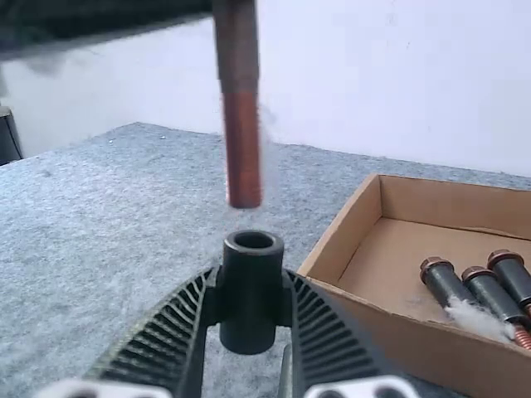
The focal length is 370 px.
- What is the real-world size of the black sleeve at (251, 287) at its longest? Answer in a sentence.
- I'd say 4 centimetres.
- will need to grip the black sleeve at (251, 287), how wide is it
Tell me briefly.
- Close to 2 centimetres.
